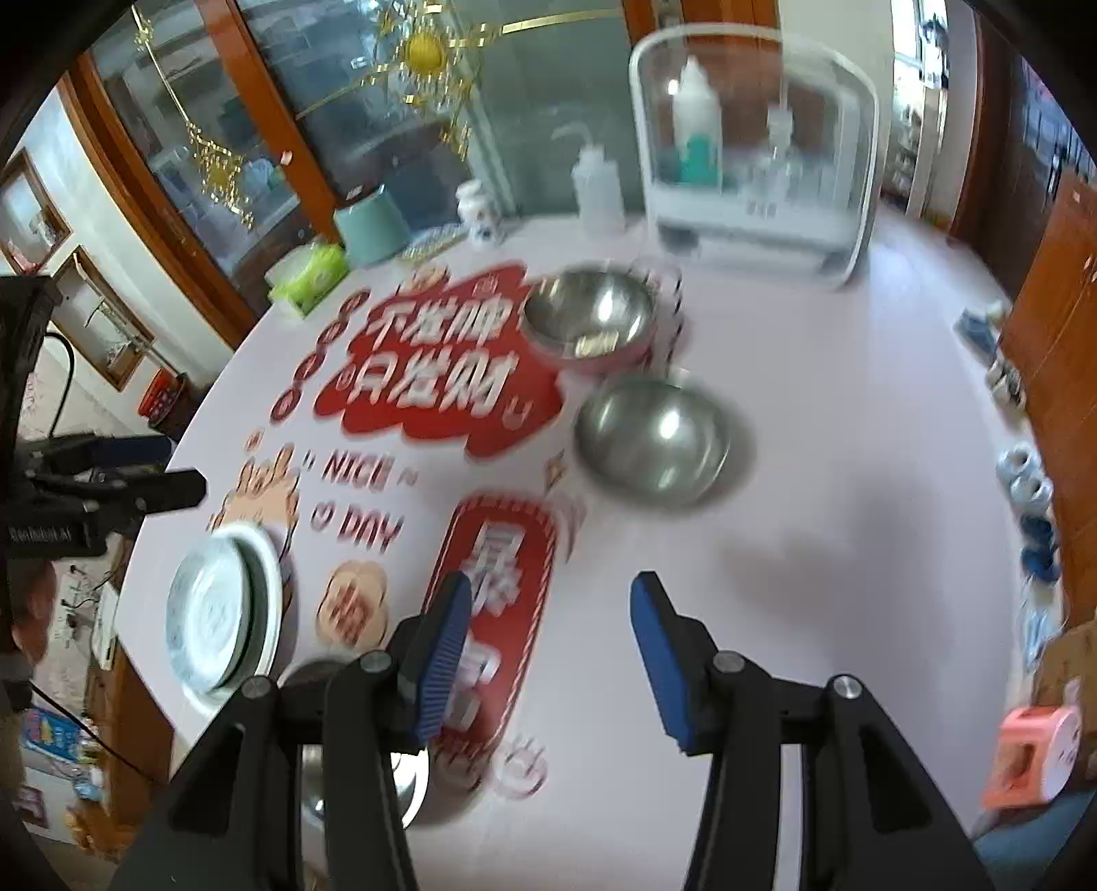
Hey, how wide's the smaller steel bowl at pixel x=653, y=441? Tell me briefly.
Probably around 0.109 m.
depth check: the white bottle at pixel x=596, y=177 vs the teal container at pixel x=371, y=227, which is farther
Tell me briefly.
The teal container, by depth.
Distance between the teal container at pixel x=371, y=227 and the smaller steel bowl at pixel x=653, y=441 please
Tell me briefly.
Estimated: 0.597 m.
How far back from the lens is the smaller steel bowl at pixel x=653, y=441? Answer in a sentence.
Its depth is about 0.305 m.
